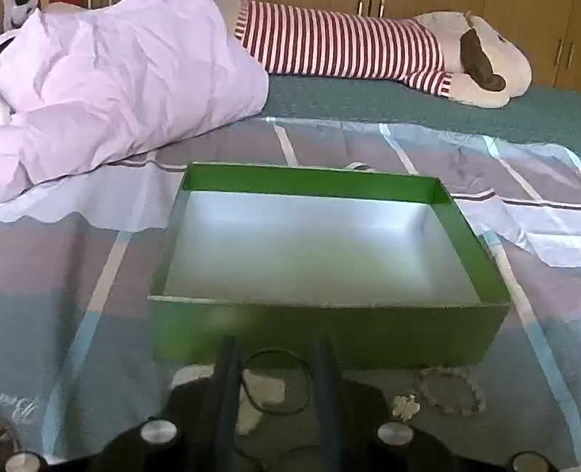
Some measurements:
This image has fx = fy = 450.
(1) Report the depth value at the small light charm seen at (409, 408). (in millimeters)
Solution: That's 306 millimeters.
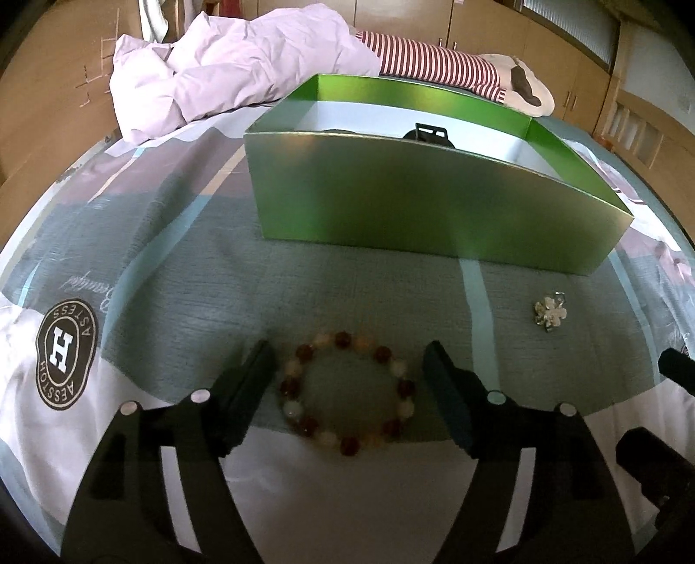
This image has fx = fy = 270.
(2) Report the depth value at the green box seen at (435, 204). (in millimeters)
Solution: That's 132 millimeters.
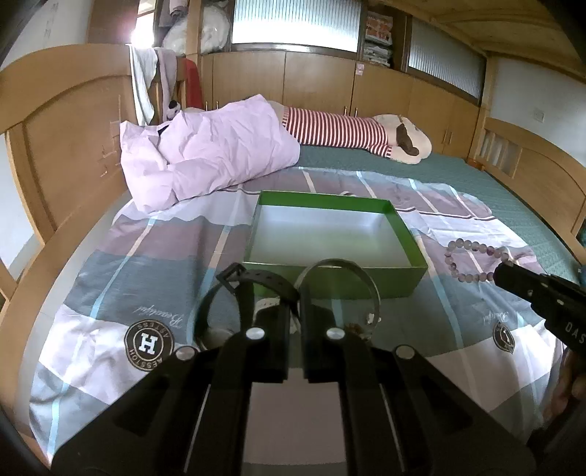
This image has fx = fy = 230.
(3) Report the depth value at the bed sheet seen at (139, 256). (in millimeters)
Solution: That's 359 millimeters.
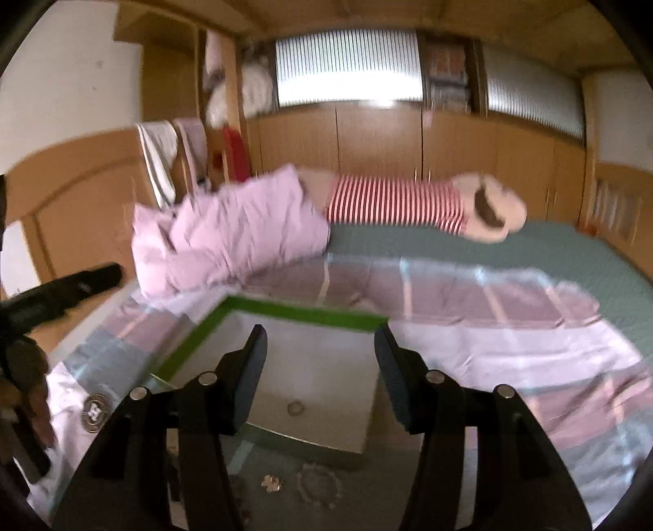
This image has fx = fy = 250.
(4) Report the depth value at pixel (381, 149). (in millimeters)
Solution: That's 1011 millimeters.
